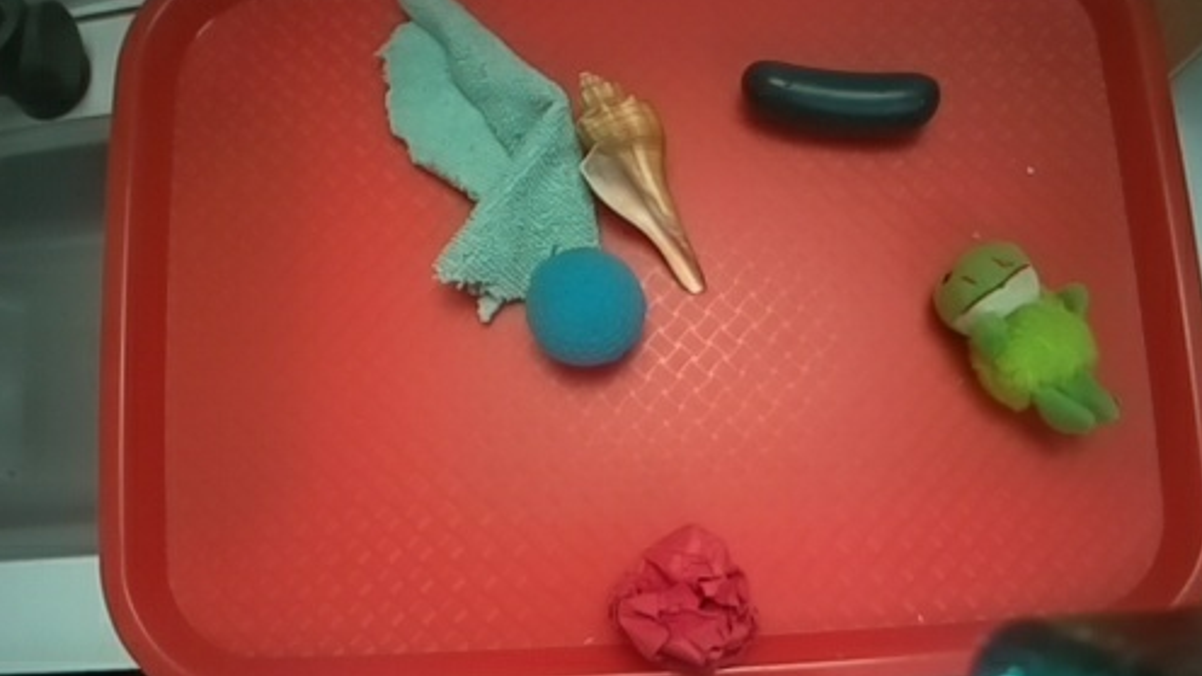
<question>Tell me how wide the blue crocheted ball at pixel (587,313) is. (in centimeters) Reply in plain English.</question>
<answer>Measured across, the blue crocheted ball at pixel (587,313) comes to 4 centimeters.</answer>
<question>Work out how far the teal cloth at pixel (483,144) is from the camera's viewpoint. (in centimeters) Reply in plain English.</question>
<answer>From the viewpoint of this photo, the teal cloth at pixel (483,144) is 29 centimeters away.</answer>
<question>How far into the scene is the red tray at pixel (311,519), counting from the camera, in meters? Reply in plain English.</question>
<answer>Looking through the camera, the red tray at pixel (311,519) is about 0.28 meters away.</answer>
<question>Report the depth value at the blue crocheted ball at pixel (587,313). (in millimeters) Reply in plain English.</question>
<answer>The camera is separated from the blue crocheted ball at pixel (587,313) by 263 millimeters.</answer>
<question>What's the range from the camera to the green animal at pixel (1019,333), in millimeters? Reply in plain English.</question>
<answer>In this image, the depth of the green animal at pixel (1019,333) is roughly 268 millimeters.</answer>
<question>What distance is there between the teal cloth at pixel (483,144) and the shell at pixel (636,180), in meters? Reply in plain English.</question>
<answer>The vector from the teal cloth at pixel (483,144) to the shell at pixel (636,180) has a length of 0.06 meters.</answer>
